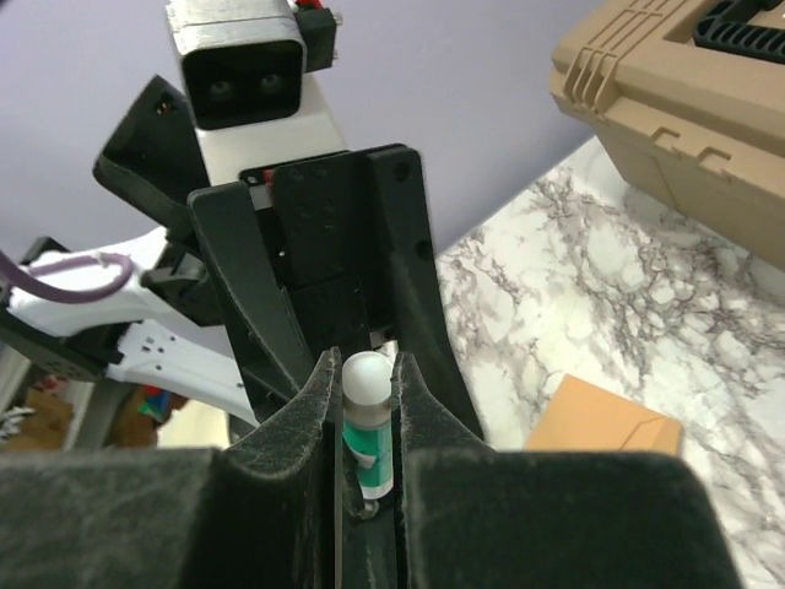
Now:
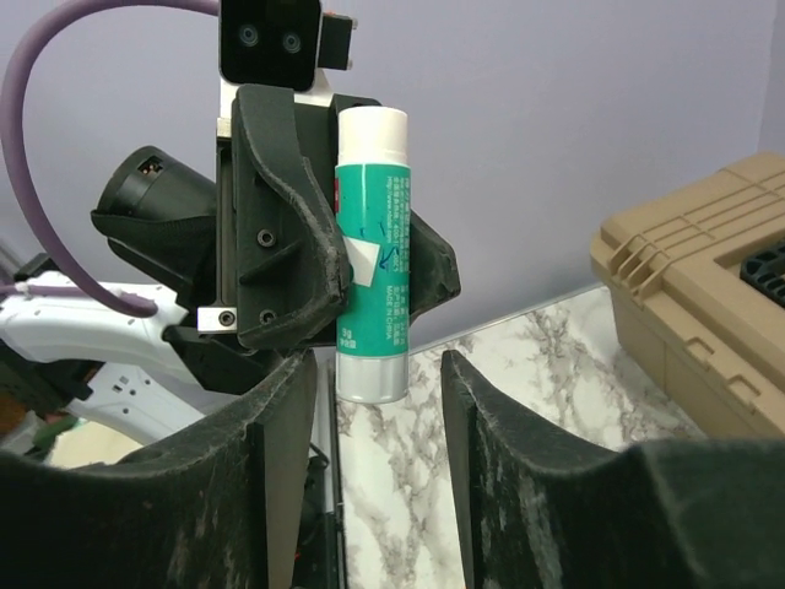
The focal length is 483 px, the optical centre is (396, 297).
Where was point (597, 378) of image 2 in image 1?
[609, 223]
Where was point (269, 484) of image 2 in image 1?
on the gripper
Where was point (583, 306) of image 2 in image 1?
[584, 158]
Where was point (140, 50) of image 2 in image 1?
[64, 55]
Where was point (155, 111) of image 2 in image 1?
[102, 108]
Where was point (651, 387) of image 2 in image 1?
[666, 212]
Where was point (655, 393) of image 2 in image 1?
[671, 216]
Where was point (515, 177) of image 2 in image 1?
[467, 47]
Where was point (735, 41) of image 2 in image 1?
out of view
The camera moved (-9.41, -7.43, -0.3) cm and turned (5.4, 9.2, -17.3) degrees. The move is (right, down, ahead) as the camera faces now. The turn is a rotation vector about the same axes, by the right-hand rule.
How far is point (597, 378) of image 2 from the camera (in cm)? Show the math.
Match in image 1: (609, 223)
Lens distortion: small
With the camera's turn undone = (609, 223) rotated by (-5.4, -9.2, 17.3) degrees = (527, 323)
Shift in x = 527 − 597 = -70 px
Pixels from centre = 527 − 396 = 131 px
Depth = (focal length × move right − pixels from centre × move ahead) / shift = (483 × (-9.41) − 131 × (-0.3)) / (-70) = (-4545.03 − (-39.3)) / (-70) = -4505.73 / (-70) = 64.4 cm
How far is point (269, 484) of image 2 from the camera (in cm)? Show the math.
Match in image 1: it moves with the camera, so can't triangulate
Depth ≈ 7.5 cm
